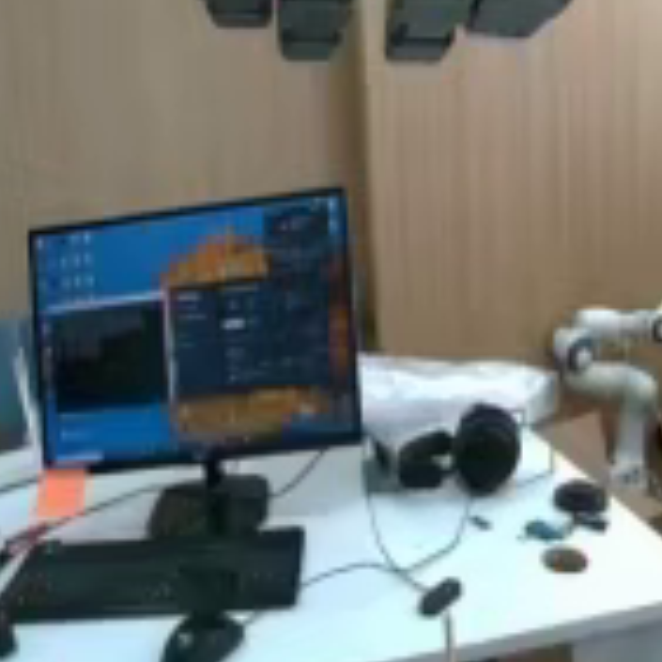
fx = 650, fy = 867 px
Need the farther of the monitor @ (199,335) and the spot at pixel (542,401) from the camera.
the spot at pixel (542,401)
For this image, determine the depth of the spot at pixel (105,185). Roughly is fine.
2.7 m
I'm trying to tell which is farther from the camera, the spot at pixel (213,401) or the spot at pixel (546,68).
the spot at pixel (546,68)
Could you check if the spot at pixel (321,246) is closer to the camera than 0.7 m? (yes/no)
no
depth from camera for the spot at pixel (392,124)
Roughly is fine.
2.5 m
